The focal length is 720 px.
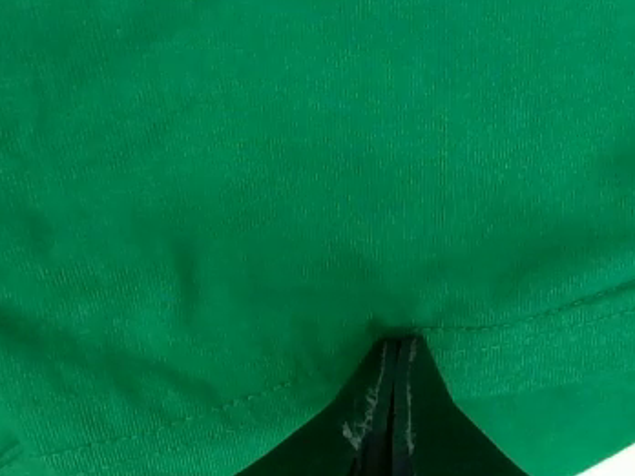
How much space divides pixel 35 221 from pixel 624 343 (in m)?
0.122

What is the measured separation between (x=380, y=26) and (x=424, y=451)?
0.079 m

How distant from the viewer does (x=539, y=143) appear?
137 mm

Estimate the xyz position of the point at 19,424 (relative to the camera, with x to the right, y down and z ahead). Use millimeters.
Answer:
(-59, 37, 153)

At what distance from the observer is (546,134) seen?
0.448 ft

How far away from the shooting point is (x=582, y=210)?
141 millimetres

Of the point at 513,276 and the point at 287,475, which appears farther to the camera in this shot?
the point at 513,276

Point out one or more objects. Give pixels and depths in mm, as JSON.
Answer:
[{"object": "green t-shirt", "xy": [389, 90], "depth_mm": 136}]

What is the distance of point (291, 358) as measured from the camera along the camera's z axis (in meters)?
0.154

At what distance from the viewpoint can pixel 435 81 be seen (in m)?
0.135

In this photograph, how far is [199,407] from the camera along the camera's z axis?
15.6 cm

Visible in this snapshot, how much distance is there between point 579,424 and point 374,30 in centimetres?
10.4

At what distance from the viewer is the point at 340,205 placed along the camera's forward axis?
14.3cm

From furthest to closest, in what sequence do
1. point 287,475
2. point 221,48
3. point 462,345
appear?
point 462,345, point 221,48, point 287,475

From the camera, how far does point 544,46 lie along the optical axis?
0.132 meters

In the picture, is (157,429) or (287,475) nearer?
(287,475)

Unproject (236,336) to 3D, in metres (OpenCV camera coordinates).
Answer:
(-0.016, 0.020, 0.152)

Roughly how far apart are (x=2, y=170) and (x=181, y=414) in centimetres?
5.9
